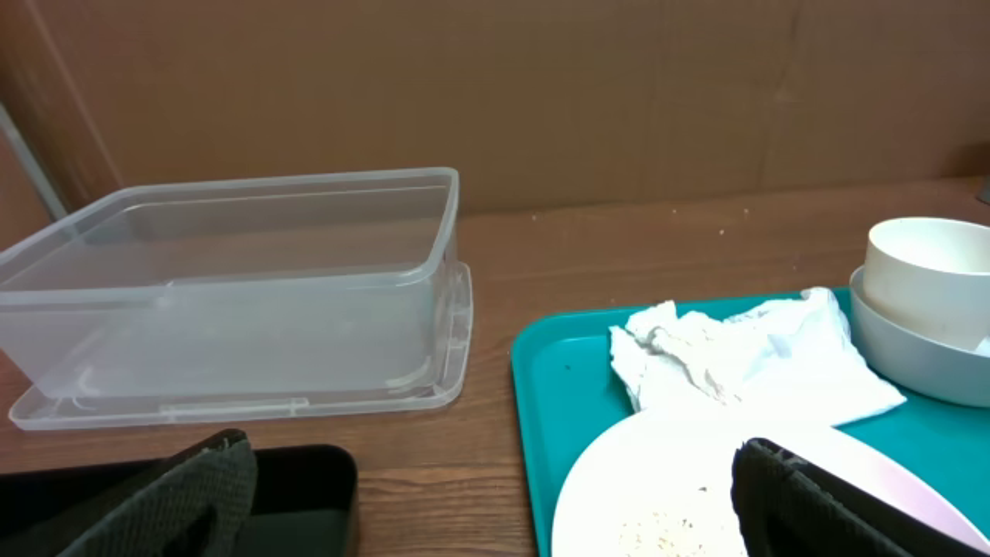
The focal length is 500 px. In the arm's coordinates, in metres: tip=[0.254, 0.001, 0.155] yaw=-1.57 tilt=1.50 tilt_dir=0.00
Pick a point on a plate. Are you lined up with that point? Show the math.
Plate: at (644, 474)
Going straight down, the gripper lands: below the picture
Offset right in the picture ≈ 0.070 m
Offset up in the picture ≈ 0.110 m
Picture right, in the arm's axes = (cos(yaw), sin(yaw)) = (cos(-1.57), sin(-1.57)) = (0.001, -1.000)
Picture up, in the arm's axes = (-sin(yaw), cos(yaw)) = (1.000, 0.001)
Move = offset right × picture right + offset up × picture up = 0.070 × (0.001, -1.000) + 0.110 × (1.000, 0.001) = (0.110, -0.070) m
Goal = tip + move = (0.254, 0.001) + (0.110, -0.070) = (0.364, -0.069) m
Distance to move = √(0.110² + (-0.070)²) = 0.130 m
Lined up (within 0.02 m)? 0.130 ≥ 0.02, so no
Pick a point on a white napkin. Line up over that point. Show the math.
White napkin: at (771, 362)
Going straight down, the gripper lands: below the picture
Offset right in the picture ≈ 0.168 m
Offset up in the picture ≈ 0.183 m
Picture right, in the arm's axes = (cos(yaw), sin(yaw)) = (cos(-1.57), sin(-1.57)) = (0.001, -1.000)
Picture up, in the arm's axes = (-sin(yaw), cos(yaw)) = (1.000, 0.001)
Move = offset right × picture right + offset up × picture up = 0.168 × (0.001, -1.000) + 0.183 × (1.000, 0.001) = (0.183, -0.168) m
Goal = tip + move = (0.254, 0.001) + (0.183, -0.168) = (0.437, -0.167) m
Distance to move = √(0.183² + (-0.168)²) = 0.248 m
Already lined up (within 0.02 m)? 0.248 ≥ 0.02, so no
